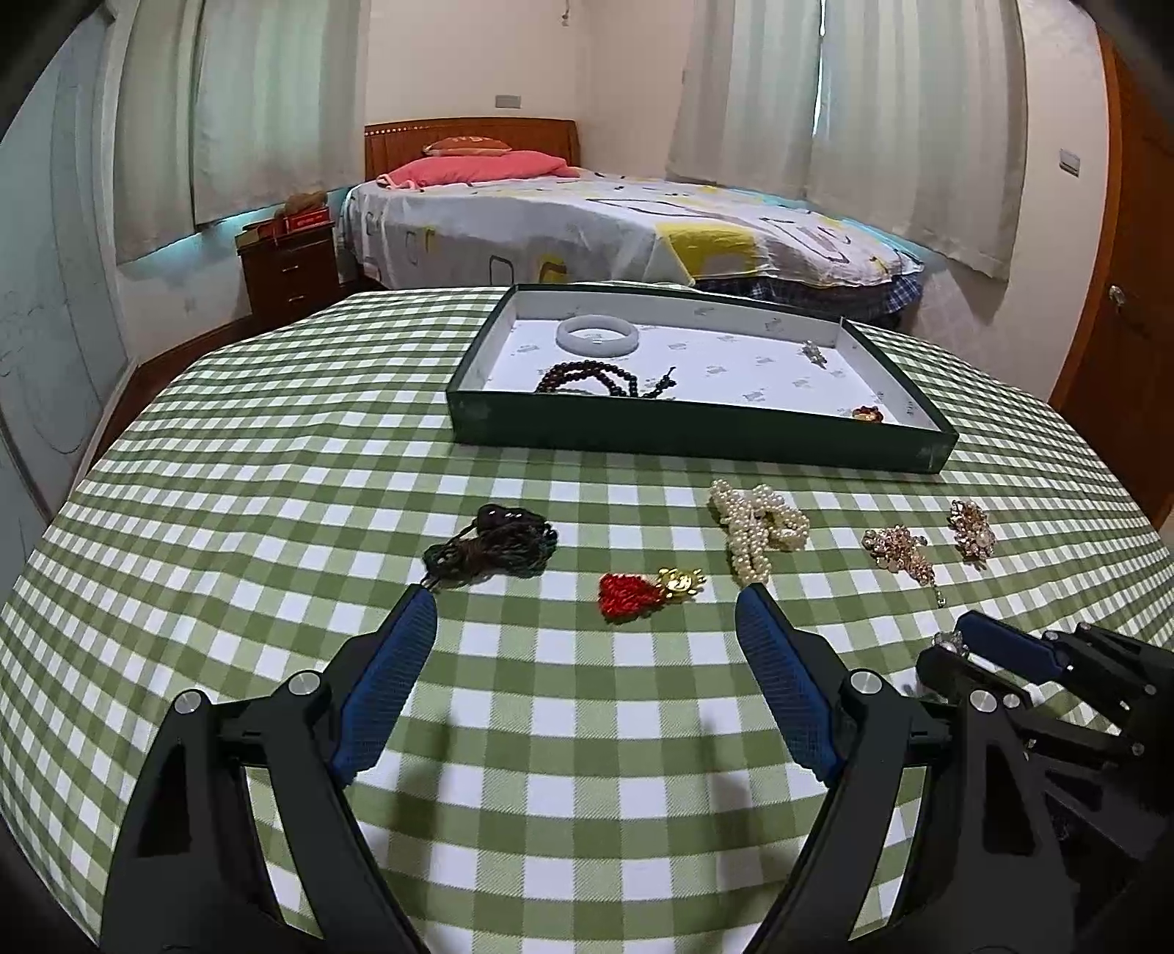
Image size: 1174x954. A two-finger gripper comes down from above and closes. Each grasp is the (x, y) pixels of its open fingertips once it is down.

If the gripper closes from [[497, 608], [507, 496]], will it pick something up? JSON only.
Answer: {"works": true}

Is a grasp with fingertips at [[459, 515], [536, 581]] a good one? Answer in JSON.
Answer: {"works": false, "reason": "slips"}

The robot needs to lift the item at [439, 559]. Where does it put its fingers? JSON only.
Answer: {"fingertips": [[478, 614], [494, 494]]}

